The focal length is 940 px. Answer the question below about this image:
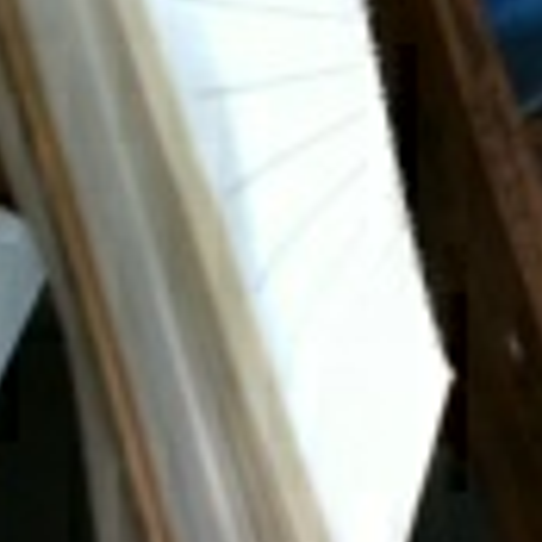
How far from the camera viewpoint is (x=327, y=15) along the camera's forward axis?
0.475 ft

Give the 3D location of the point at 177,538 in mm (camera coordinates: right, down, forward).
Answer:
(-7, 20, 72)

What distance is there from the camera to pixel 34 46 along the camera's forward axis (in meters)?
0.07

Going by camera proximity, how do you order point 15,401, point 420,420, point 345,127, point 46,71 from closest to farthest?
point 46,71, point 345,127, point 420,420, point 15,401

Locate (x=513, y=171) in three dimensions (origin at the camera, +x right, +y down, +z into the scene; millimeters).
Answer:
(60, -25, 233)

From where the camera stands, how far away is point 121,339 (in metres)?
0.07

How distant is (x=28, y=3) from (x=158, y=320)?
0.02 m

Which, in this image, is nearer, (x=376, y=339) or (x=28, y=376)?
(x=376, y=339)

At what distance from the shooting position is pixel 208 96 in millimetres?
79

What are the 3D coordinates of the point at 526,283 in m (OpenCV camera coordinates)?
(0.062, 0.003, 0.227)

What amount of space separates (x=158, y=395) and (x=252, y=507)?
1.1cm

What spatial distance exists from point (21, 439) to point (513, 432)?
16.46 inches

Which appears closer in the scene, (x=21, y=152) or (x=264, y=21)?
(x=21, y=152)

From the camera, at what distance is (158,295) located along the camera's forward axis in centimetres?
6.8

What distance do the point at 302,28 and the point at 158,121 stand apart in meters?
0.06

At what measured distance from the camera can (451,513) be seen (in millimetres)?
648

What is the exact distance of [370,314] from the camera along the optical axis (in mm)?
136

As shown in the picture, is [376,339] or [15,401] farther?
[15,401]

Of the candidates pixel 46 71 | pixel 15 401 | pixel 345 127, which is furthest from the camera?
pixel 15 401

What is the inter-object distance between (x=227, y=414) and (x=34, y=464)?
22.90 inches

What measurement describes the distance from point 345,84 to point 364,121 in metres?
0.01

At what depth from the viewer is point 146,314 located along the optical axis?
69 mm

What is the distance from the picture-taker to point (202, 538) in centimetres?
7.2
